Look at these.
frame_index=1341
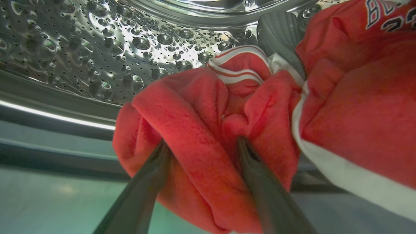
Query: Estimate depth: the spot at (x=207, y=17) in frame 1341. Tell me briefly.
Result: 26.3 cm from the camera.
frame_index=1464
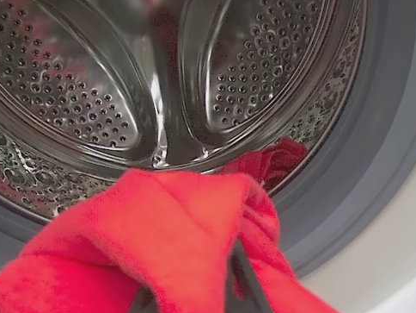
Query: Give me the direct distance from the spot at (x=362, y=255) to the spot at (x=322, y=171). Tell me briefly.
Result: 6.0 cm or so.
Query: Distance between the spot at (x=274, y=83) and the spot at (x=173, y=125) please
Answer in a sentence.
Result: The distance is about 14.6 cm.
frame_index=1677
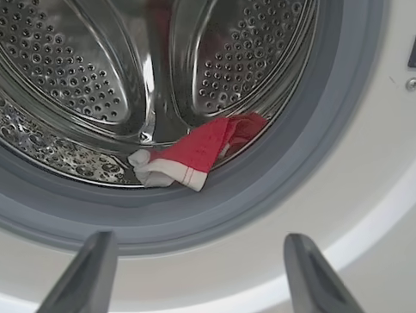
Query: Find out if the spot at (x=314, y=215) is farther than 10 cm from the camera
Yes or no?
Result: Yes.
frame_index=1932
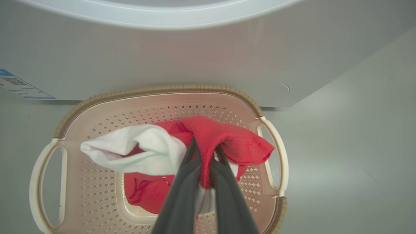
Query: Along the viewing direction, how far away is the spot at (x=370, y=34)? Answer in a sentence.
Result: The depth is 16.4 cm.
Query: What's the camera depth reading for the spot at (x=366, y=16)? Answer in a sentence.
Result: It's roughly 14.4 cm from the lens.
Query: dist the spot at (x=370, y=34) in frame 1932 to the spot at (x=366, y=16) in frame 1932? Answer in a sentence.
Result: It comes to 3.2 cm.
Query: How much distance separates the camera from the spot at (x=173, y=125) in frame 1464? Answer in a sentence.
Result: It's about 58.1 cm away.
